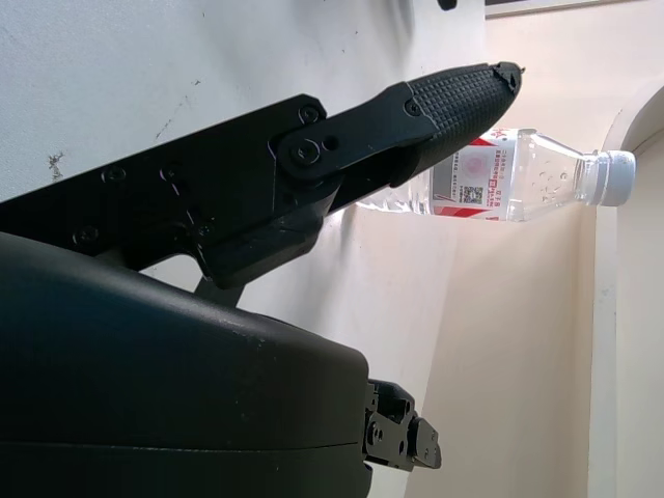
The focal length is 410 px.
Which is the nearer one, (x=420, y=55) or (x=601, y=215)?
(x=420, y=55)

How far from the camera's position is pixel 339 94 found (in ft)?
0.865

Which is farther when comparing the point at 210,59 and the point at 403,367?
the point at 403,367

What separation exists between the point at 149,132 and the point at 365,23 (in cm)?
20.6

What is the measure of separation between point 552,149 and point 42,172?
24.9cm

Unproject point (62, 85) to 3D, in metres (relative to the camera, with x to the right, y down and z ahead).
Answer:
(-0.076, -0.045, 0.110)

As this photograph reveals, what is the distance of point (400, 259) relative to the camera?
1.528ft

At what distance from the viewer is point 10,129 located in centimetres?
10.1

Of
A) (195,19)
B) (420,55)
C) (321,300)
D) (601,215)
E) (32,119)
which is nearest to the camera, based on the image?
(32,119)

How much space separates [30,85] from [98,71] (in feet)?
0.066

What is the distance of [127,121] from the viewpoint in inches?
5.05

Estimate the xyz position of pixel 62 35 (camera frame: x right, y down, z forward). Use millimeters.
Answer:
(-75, -58, 109)

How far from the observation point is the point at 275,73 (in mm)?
197

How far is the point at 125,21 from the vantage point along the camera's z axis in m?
0.124

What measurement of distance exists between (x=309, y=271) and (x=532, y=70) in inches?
36.45

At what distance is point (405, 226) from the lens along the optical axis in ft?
1.530

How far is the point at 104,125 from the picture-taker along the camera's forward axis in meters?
0.122

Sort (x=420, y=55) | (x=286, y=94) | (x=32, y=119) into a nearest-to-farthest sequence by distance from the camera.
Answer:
(x=32, y=119), (x=286, y=94), (x=420, y=55)

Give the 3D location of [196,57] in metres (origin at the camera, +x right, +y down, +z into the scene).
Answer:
(-0.054, -0.072, 0.151)

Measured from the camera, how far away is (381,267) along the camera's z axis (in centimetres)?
40.6

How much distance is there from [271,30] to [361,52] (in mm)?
112

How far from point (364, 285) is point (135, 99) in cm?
26.9

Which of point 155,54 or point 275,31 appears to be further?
point 275,31
